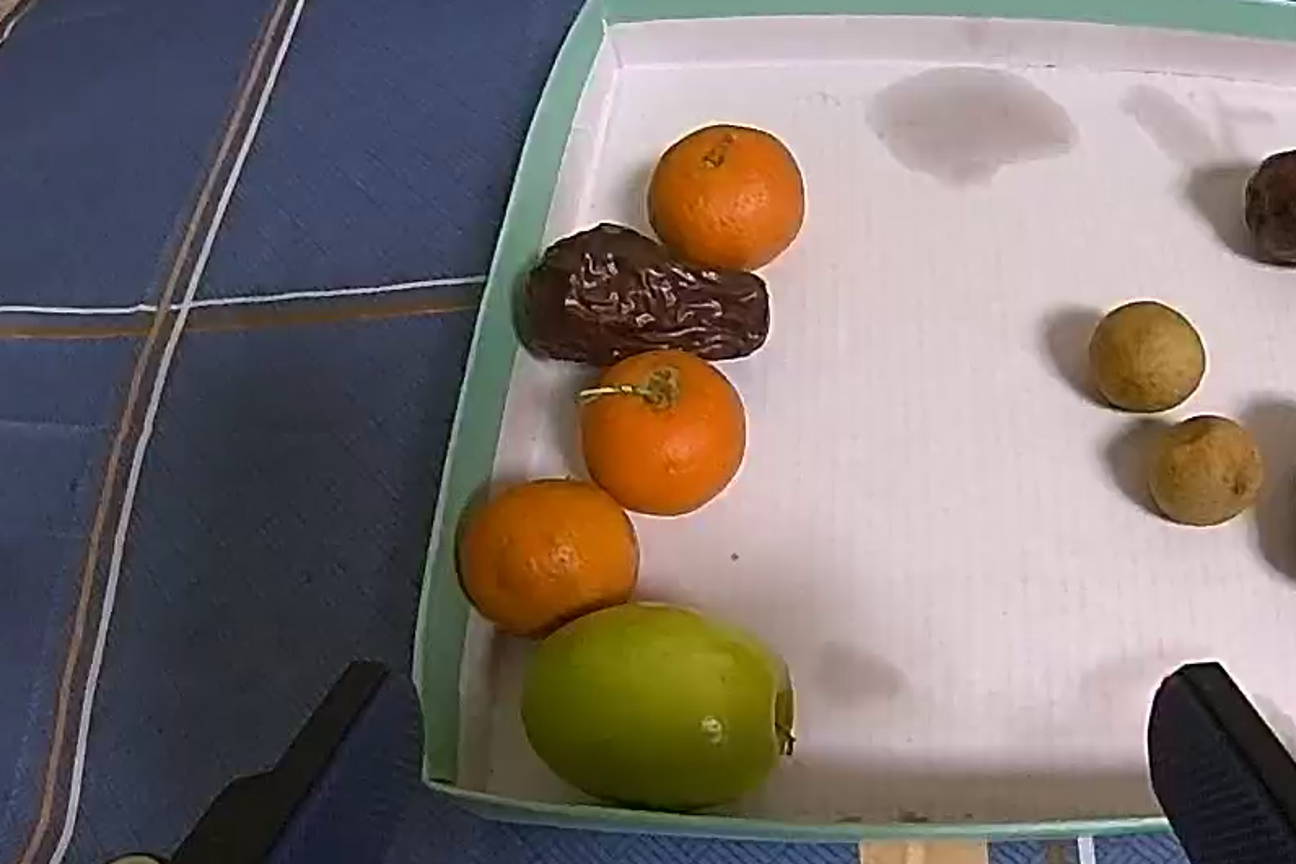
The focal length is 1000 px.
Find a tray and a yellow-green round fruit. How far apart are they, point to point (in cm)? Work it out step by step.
Tray: at (967, 588), depth ≈ 20.7 cm
Yellow-green round fruit: at (1150, 360), depth ≈ 21.0 cm
Offset in the image plane ≈ 6.4 cm
Depth offset = 21.0 − 20.7 = 0.3 cm
Distance = √(offset in the image plane² + depth offset²) = √(6.4² + 0.3²) = 6.4 cm
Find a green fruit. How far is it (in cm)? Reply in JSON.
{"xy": [652, 705], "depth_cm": 16.5}
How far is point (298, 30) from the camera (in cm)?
32.7
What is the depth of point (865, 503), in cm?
21.8
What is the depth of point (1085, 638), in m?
0.199
